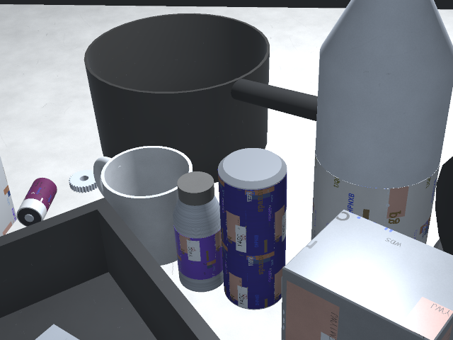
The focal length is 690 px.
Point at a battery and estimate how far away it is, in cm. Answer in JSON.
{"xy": [37, 202], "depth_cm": 67.8}
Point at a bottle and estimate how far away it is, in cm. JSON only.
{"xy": [198, 233], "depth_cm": 56.4}
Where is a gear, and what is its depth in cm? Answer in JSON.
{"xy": [83, 181], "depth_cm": 73.3}
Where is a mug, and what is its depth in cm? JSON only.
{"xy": [145, 180], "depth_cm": 67.3}
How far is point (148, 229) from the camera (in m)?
0.607
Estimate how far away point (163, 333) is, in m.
0.531
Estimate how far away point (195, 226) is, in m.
0.561
